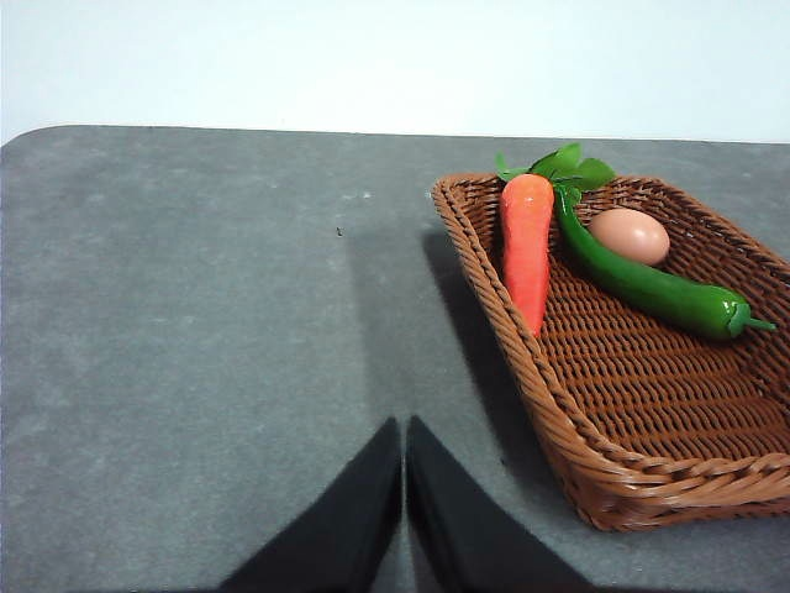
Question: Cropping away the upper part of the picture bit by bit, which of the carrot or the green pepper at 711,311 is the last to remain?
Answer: the green pepper

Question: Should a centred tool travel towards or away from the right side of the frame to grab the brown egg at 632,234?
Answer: towards

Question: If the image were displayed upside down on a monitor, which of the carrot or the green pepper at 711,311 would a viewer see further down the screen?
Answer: the carrot

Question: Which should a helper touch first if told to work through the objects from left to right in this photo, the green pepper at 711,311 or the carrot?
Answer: the carrot

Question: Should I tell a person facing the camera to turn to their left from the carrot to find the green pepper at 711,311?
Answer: yes

